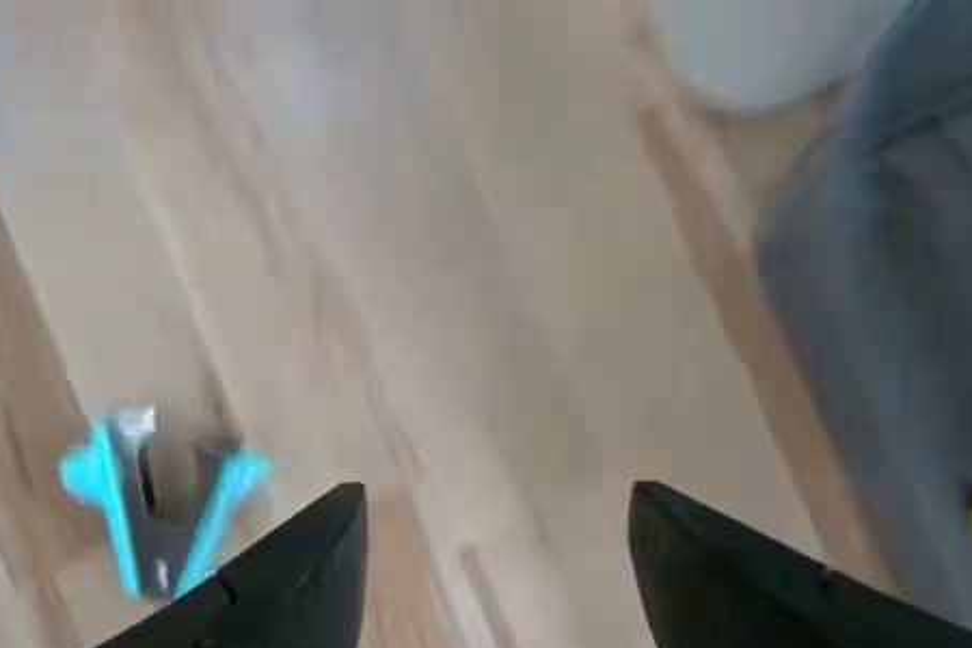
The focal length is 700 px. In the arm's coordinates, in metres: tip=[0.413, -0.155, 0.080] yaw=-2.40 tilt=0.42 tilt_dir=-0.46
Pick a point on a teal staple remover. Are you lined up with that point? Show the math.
Teal staple remover: at (163, 554)
Spot straight below the gripper: (529, 467)
Offset right in the image ≈ -0.102 m
Offset up in the image ≈ -0.025 m
Image right, in the arm's axes = (cos(yaw), sin(yaw)) = (cos(-2.40), sin(-2.40)) = (-0.737, -0.675)
Image up, in the arm's axes = (-sin(yaw), cos(yaw)) = (0.675, -0.737)
Move = offset right × image right + offset up × image up = -0.102 × (-0.737, -0.675) + (-0.025) × (0.675, -0.737) = (0.058, 0.087) m
New position = tip + move = (0.413, -0.155) + (0.058, 0.087) = (0.471, -0.068) m
Distance to move = √(0.058² + 0.087²) = 0.105 m
Lined up (within 0.02 m)? 0.105 ≥ 0.02, so no
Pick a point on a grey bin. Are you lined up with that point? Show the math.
Grey bin: at (949, 281)
Spot straight below the gripper: (529, 467)
Offset right in the image ≈ 0.106 m
Offset up in the image ≈ 0.048 m
Image right, in the arm's axes = (cos(yaw), sin(yaw)) = (cos(-2.40), sin(-2.40)) = (-0.737, -0.675)
Image up, in the arm's axes = (-sin(yaw), cos(yaw)) = (0.675, -0.737)
Move = offset right × image right + offset up × image up = 0.106 × (-0.737, -0.675) + 0.048 × (0.675, -0.737) = (-0.046, -0.107) m
New position = tip + move = (0.413, -0.155) + (-0.046, -0.107) = (0.367, -0.262) m
Distance to move = √((-0.046)² + (-0.107)²) = 0.116 m
Lined up (within 0.02 m)? 0.116 ≥ 0.02, so no
